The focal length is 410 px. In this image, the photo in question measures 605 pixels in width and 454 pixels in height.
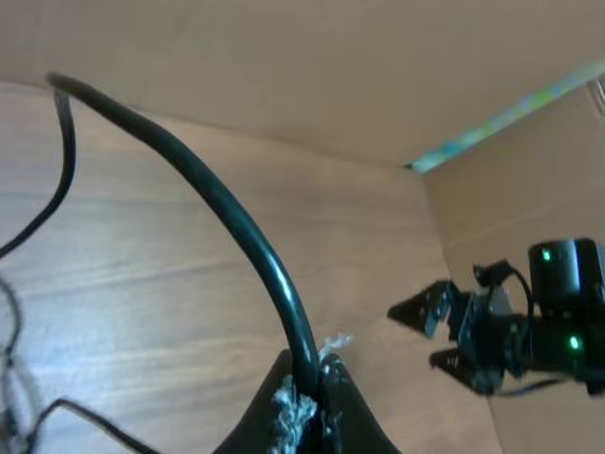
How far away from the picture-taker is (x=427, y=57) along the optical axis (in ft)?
2.222

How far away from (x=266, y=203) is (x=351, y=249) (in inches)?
8.13

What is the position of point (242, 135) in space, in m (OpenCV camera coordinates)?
(-0.113, -0.173, 0.781)

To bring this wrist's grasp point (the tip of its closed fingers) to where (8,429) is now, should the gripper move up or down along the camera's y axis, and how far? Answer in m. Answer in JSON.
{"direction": "down", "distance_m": 0.177}

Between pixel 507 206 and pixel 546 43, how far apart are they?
0.367 metres

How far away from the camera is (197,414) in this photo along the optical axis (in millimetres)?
548

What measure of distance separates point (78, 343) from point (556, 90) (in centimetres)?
97.5

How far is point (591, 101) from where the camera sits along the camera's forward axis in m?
0.814

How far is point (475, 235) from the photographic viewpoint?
0.991m

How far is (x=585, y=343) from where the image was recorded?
0.350 meters

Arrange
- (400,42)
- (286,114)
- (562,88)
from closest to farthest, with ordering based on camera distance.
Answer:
(400,42), (286,114), (562,88)

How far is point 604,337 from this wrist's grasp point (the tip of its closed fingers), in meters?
0.356

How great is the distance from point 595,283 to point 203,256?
50.3 cm

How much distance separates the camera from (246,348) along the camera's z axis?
2.047 feet

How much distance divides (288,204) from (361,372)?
1.105 ft

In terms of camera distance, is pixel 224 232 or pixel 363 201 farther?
pixel 363 201

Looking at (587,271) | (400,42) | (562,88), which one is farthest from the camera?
(562,88)

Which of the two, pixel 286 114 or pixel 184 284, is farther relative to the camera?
pixel 286 114

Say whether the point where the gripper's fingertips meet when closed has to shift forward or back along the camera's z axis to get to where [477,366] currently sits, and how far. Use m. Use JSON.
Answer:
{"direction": "forward", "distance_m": 0.333}

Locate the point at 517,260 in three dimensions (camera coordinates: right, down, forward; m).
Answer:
(0.486, 0.075, 0.907)

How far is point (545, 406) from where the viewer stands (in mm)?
836

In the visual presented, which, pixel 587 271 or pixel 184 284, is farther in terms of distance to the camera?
pixel 184 284

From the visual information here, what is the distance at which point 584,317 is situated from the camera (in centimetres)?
36.3

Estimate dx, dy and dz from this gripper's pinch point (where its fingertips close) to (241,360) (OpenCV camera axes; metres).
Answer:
(-0.093, 0.164, 0.516)

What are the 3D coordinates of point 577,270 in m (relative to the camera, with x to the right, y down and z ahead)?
(0.263, 0.041, 0.379)

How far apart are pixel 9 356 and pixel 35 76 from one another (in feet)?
1.204

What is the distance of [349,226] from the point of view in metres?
0.865
